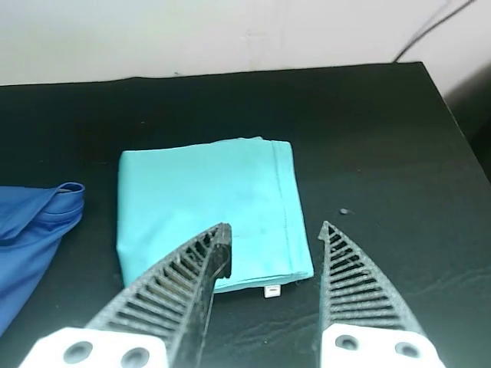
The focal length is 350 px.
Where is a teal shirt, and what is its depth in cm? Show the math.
Pixel: (202, 199)
Edges: (117, 228), (301, 207)
Apparent span = sqrt((301 - 117)^2 + (228 - 207)^2) = 185 px
Real span ≈ 17.7 cm
Depth = focal length * real span / apparent span = 350 * 17.7 / 185 = 33.5 cm
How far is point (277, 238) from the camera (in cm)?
33.1
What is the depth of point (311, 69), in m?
0.461
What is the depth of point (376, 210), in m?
0.379
